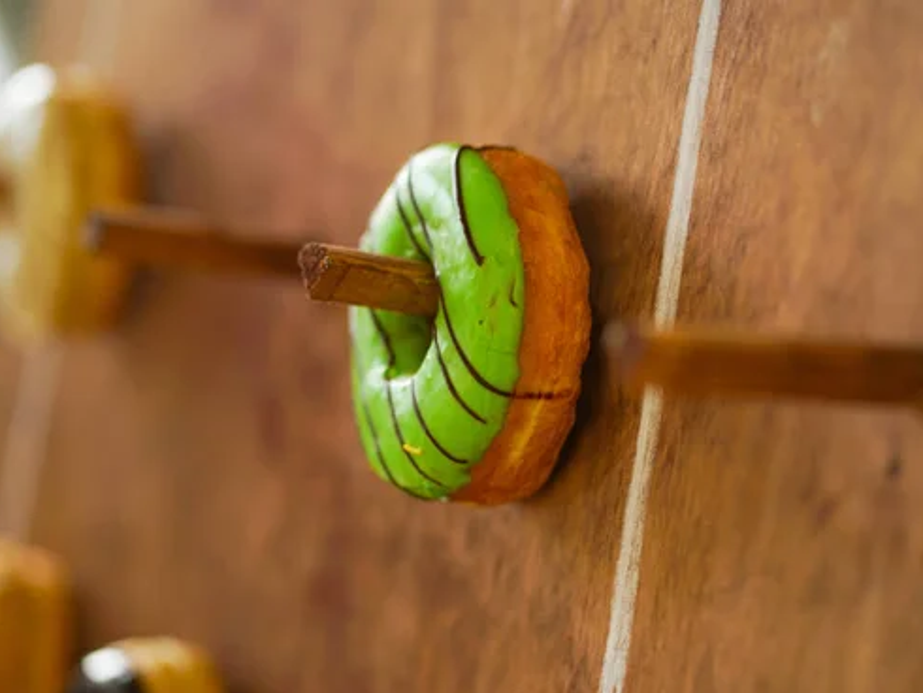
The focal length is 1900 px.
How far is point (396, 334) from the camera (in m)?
0.500
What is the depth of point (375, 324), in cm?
50.2
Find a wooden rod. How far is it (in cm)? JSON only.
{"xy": [769, 364], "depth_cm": 38.5}
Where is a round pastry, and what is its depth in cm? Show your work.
Location: (479, 334)
Opposite edges: (456, 499), (490, 149)
Span in the image = sqrt((490 - 456)^2 + (499 - 149)^2) = 352 px
True span: about 8.7 cm
Depth = focal length * true span / span in the image = 1900 * 8.7 / 352 = 47.0 cm
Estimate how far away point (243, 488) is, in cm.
64.3
